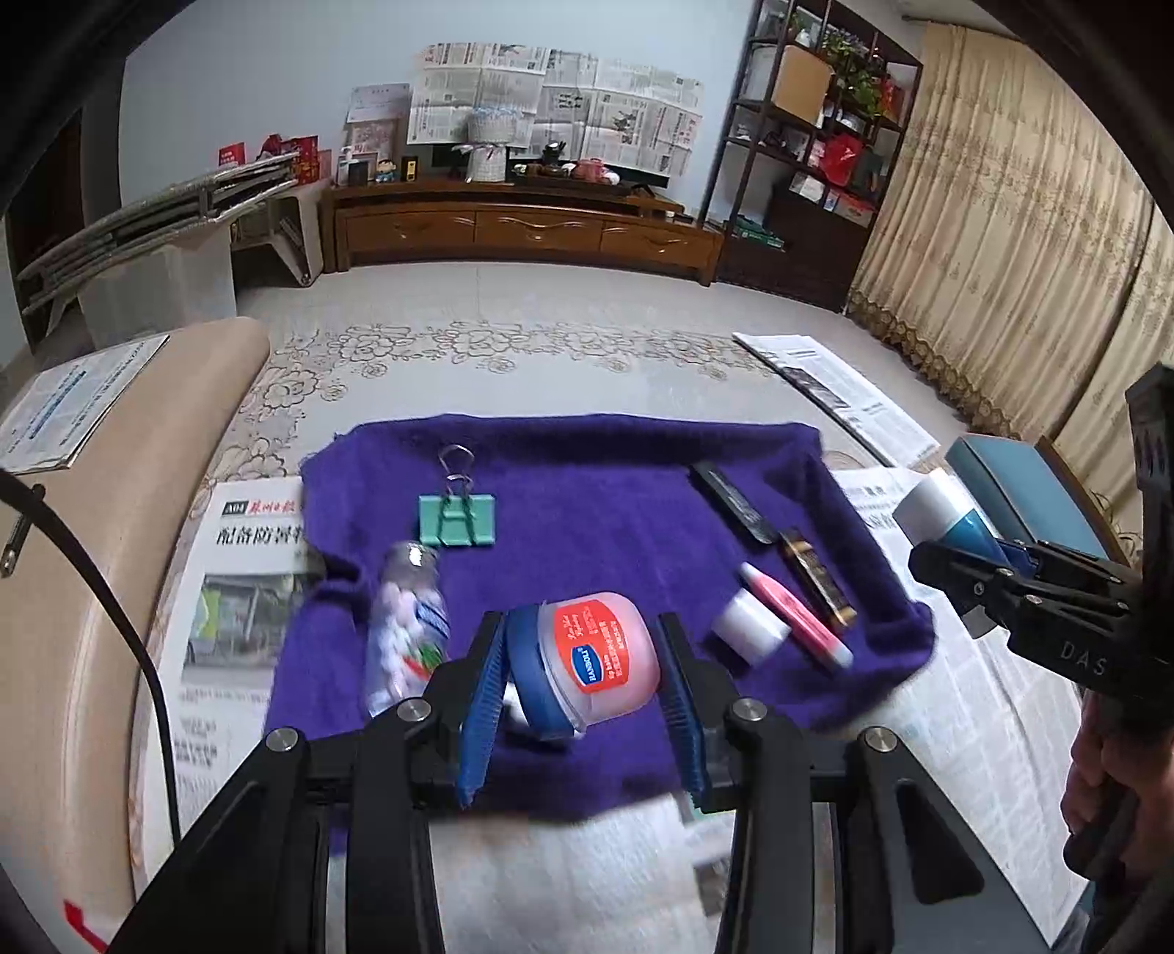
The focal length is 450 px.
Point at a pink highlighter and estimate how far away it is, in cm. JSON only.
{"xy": [813, 634], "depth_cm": 22.8}
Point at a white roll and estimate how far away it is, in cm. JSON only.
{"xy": [939, 501], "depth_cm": 15.2}
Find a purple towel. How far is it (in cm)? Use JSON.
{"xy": [601, 505], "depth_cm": 28.3}
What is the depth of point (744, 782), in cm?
6.3
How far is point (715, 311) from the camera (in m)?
1.773
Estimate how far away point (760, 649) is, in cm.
20.6
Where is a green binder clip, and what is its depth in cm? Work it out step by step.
Location: (458, 518)
Opposite edges: (420, 496), (491, 494)
Size in the image = √((491 - 420)² + (496 - 494)²) = 71 px
Physical size ≈ 4.0 cm
Distance from the camera = focal length · physical size / size in the image = 450 · 4.0 / 71 = 25.4 cm
